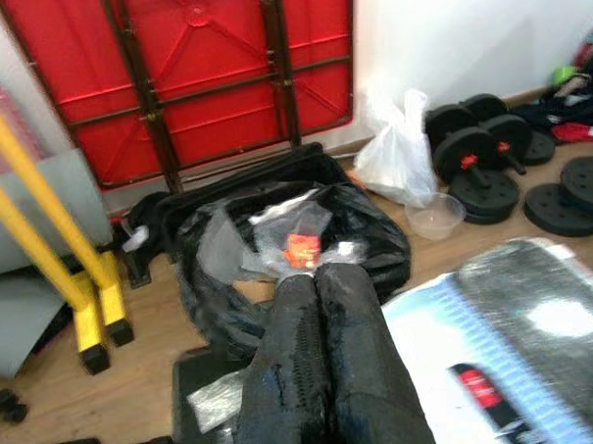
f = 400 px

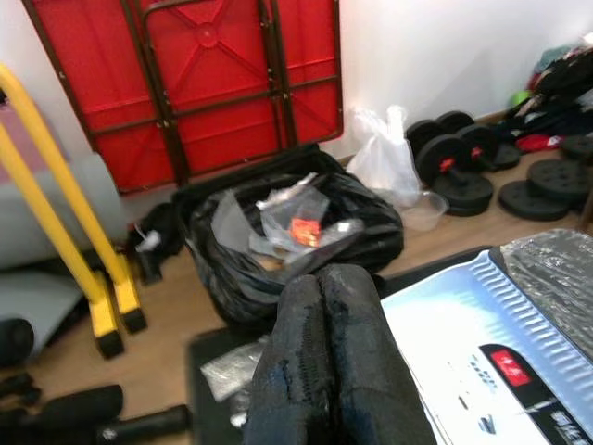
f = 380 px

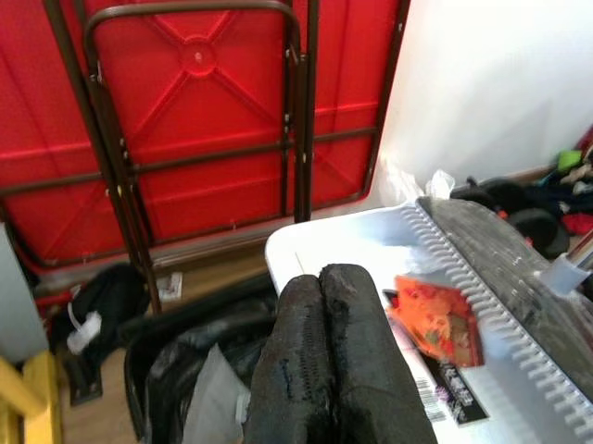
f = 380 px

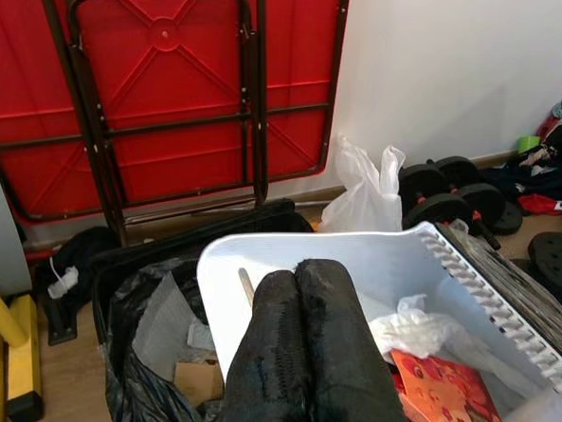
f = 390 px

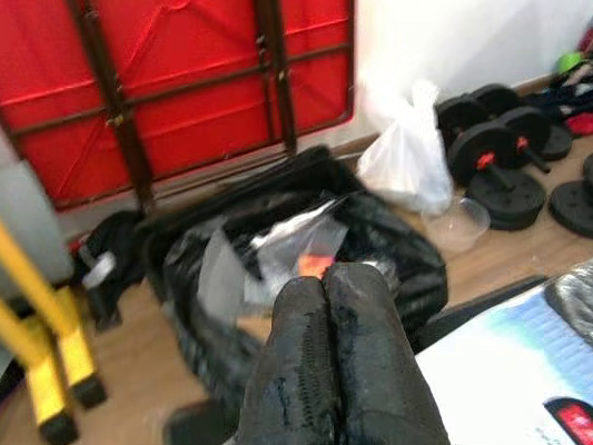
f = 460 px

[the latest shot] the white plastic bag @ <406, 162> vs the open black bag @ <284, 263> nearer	open black bag
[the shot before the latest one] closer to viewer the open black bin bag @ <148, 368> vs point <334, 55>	open black bin bag @ <148, 368>
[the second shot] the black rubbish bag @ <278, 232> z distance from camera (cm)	97
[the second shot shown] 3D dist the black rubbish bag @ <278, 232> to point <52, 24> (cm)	77
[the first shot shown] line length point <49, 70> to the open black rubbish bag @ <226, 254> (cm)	62
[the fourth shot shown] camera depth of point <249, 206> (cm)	114
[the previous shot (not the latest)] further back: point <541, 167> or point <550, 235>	point <541, 167>
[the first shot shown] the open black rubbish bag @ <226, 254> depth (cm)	90
